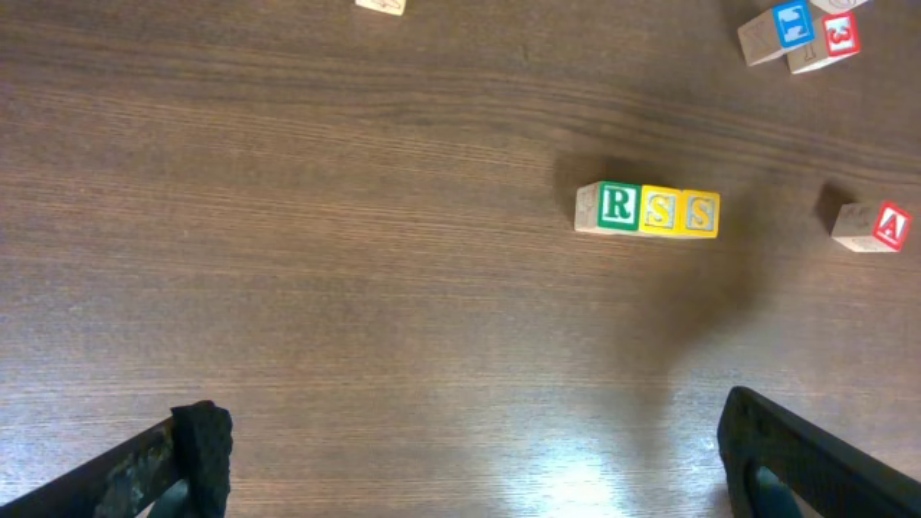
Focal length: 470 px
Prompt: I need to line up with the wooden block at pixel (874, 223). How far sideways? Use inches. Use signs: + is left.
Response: -12.3

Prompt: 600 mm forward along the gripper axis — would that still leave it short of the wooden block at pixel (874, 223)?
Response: No.

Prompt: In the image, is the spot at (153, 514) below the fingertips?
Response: Yes.

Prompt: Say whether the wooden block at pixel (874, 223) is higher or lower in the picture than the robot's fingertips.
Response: Higher.

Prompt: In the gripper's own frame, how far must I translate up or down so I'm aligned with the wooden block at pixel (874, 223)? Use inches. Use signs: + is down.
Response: 2.2

